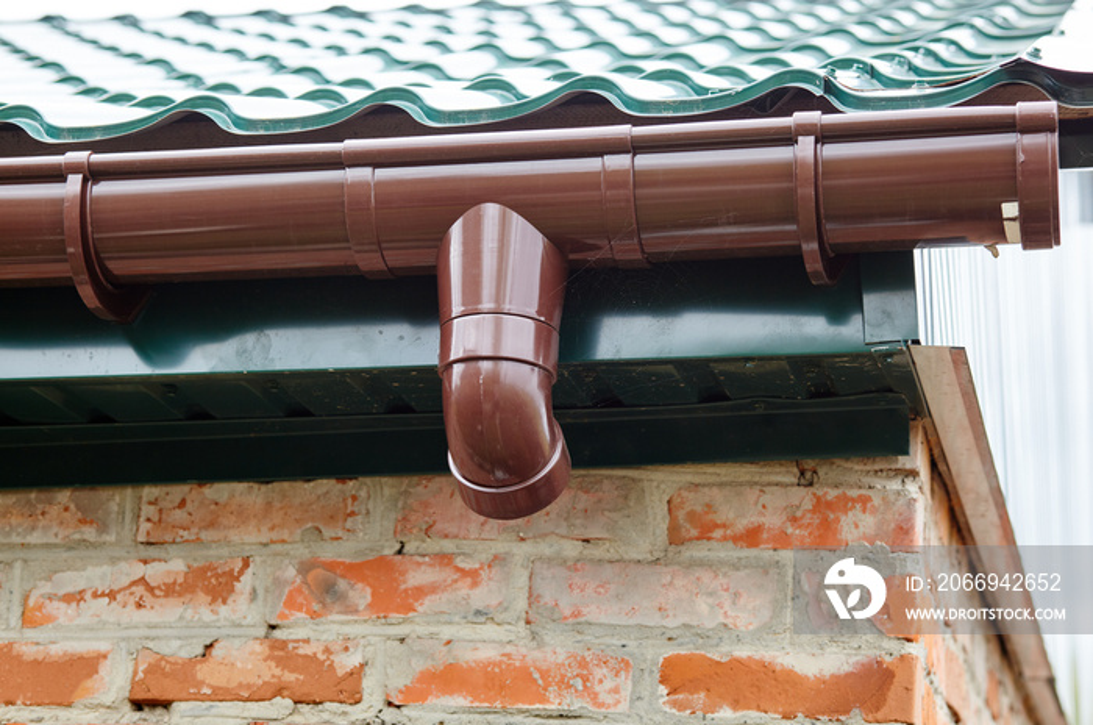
camera range to the downspout elbow - 1.4 metres
camera range to the orange brick at <655, 596> - 1.6 metres
camera range to the gutter bracket at <812, 200> - 1.4 metres
camera range to the point at <253, 482> - 1.7 metres
camera range to the point at <873, 422> - 1.6 metres
camera range to the point at <150, 421> - 1.7 metres
the downspout elbow at <500, 361> ↔ the gutter bracket at <812, 200> distance - 0.3 metres
